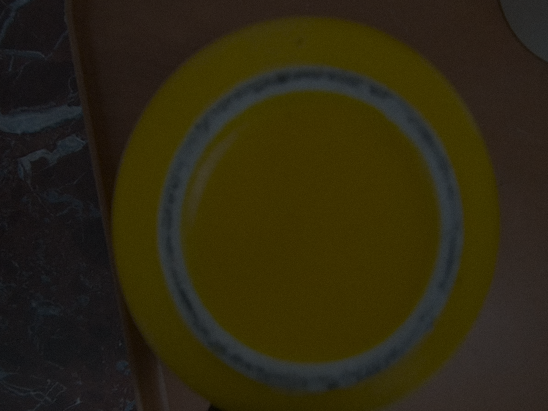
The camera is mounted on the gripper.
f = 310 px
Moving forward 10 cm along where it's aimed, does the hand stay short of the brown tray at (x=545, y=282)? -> no
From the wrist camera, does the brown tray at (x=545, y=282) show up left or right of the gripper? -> Right, as far as I can tell.
